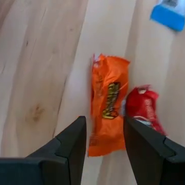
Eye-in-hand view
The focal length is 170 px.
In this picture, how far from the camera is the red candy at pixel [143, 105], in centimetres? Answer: It's about 13.4 cm away.
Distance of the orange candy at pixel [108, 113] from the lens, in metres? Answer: Somewhere near 0.128 m.
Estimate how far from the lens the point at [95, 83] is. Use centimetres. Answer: The point at [95, 83] sits about 12.7 cm away.
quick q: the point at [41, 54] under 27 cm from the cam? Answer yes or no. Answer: Yes.
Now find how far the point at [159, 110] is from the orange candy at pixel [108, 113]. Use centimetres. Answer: Just about 6.0 cm.
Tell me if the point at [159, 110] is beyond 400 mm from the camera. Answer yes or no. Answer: No.
